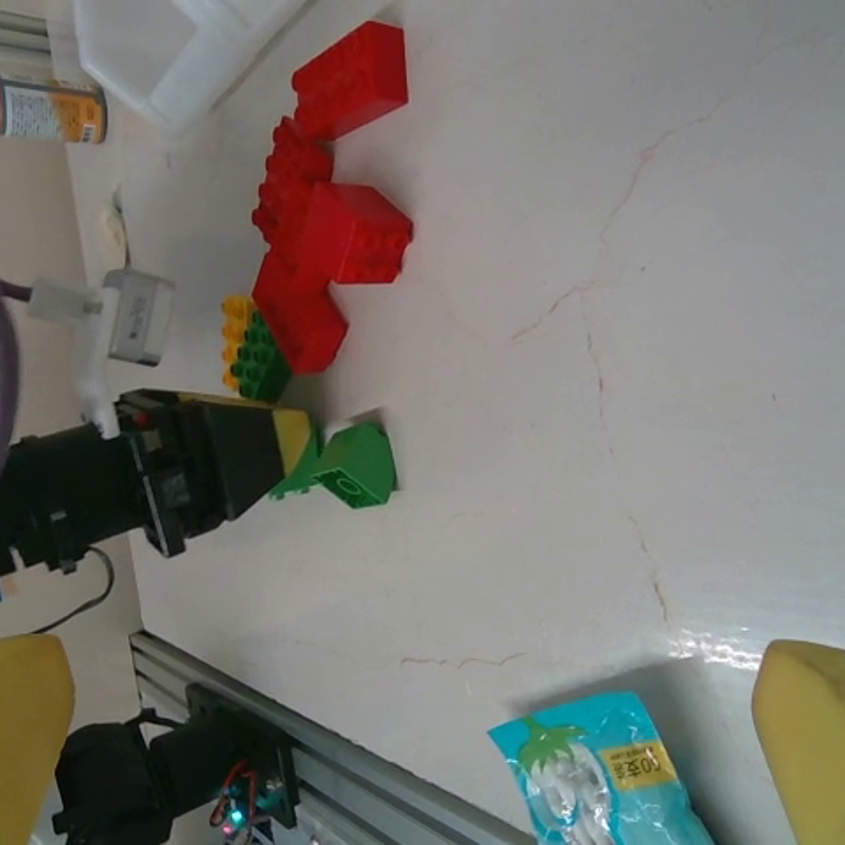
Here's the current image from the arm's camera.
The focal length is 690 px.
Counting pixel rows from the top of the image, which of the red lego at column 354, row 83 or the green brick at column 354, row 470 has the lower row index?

The red lego

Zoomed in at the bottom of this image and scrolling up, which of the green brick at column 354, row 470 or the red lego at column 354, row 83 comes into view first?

The green brick

